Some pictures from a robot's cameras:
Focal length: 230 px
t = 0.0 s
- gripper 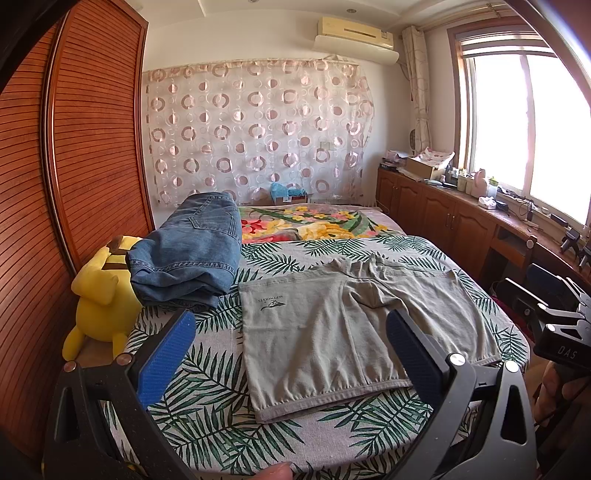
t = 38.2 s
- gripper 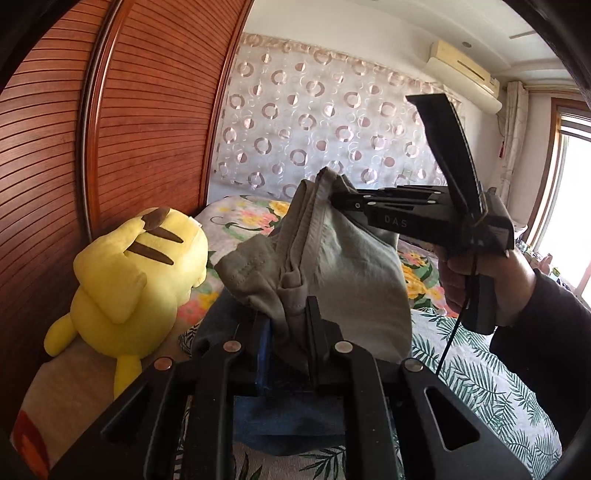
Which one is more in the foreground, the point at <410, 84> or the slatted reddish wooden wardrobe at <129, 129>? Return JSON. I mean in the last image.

{"answer": "slatted reddish wooden wardrobe at <129, 129>"}

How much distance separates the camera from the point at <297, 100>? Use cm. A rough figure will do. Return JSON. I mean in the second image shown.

{"answer_cm": 157}

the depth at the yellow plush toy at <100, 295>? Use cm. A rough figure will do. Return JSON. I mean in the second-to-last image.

{"answer_cm": 41}

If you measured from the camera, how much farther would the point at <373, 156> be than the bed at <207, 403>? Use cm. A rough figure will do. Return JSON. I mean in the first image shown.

{"answer_cm": 190}

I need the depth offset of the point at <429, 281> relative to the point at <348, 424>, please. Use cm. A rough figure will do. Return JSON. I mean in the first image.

{"answer_cm": 21}

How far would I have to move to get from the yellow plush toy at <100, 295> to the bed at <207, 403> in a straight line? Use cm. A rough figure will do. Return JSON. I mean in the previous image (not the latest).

{"answer_cm": 43}

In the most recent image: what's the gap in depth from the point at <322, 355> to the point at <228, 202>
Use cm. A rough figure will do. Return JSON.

{"answer_cm": 102}

